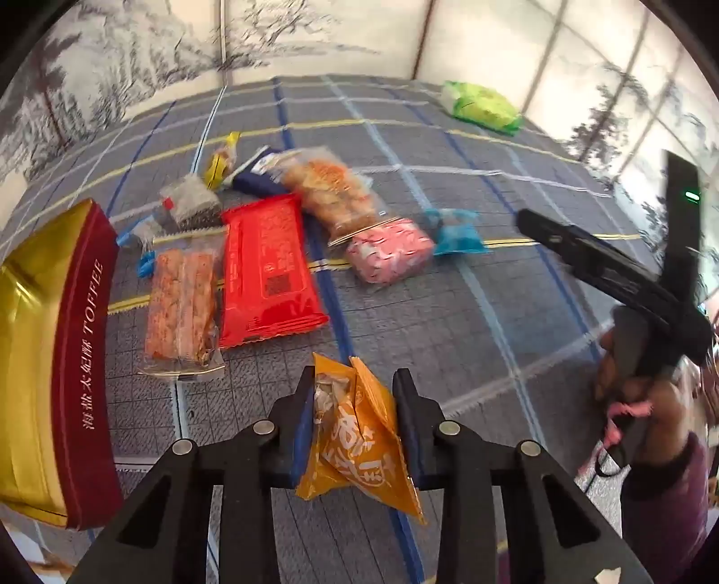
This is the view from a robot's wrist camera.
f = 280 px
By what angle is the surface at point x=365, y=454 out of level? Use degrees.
10
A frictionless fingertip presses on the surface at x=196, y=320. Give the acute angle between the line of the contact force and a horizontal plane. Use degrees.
79
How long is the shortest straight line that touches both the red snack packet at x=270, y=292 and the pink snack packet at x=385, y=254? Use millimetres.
25
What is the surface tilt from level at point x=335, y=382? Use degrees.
23
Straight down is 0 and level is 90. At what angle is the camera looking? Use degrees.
33
